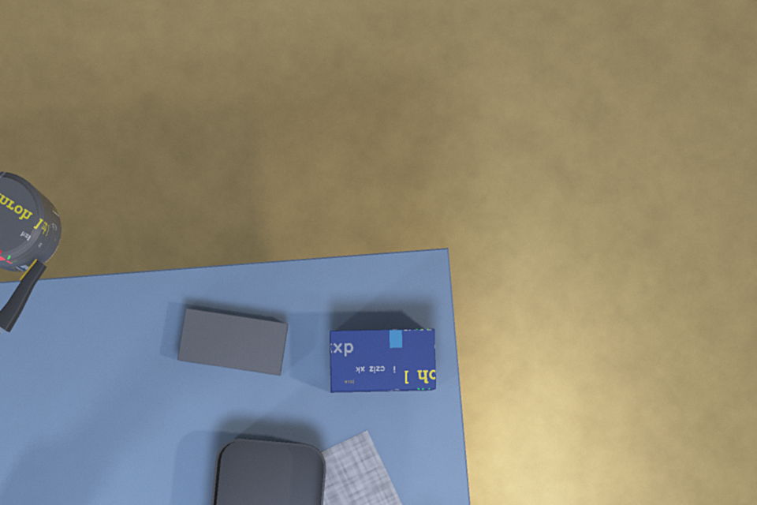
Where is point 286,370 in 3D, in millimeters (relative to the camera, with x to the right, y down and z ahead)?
(-105, 134, 1786)

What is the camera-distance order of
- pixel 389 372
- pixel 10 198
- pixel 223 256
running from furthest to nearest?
pixel 223 256
pixel 389 372
pixel 10 198

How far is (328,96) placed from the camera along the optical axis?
2.622 metres

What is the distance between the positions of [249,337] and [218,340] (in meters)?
0.035

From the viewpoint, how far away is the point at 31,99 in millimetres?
2602

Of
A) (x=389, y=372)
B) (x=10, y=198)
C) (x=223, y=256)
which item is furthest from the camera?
(x=223, y=256)

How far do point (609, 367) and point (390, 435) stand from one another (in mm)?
887

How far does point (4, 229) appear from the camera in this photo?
1.432 metres

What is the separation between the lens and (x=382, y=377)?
5.619 feet

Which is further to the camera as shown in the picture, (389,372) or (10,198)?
(389,372)

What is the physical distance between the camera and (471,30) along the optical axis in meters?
2.644

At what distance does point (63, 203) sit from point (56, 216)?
1.088m

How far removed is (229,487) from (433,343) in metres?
0.284

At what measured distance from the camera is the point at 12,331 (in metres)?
1.779

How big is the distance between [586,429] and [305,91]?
727 millimetres

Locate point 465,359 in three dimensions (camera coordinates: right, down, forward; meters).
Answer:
(0.143, 0.176, 2.582)

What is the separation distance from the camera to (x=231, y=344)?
5.768 feet

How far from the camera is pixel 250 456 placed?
5.805ft

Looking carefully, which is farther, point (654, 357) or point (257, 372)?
point (654, 357)

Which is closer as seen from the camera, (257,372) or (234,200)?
(257,372)

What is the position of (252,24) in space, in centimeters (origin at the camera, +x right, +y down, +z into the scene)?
(-21.1, -38.3, 263.1)

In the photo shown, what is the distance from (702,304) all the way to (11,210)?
146.8 centimetres

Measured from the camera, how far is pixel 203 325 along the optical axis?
5.772 ft
